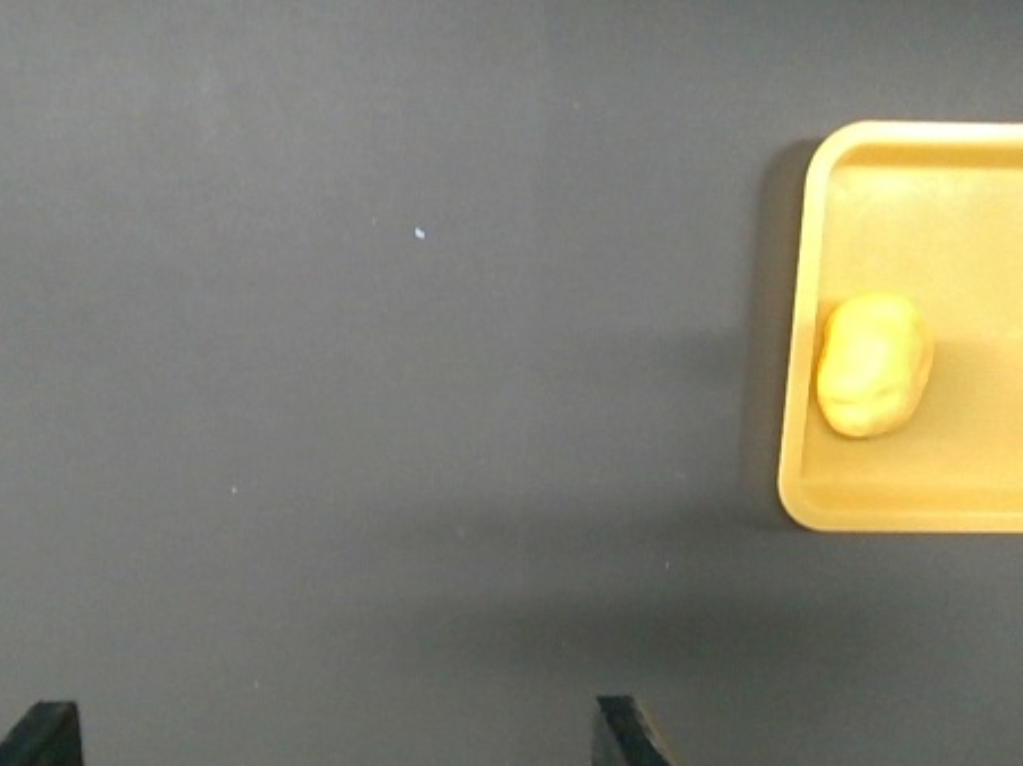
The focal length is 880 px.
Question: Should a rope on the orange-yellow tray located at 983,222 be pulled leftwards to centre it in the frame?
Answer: yes

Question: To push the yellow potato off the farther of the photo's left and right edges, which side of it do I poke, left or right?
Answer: right

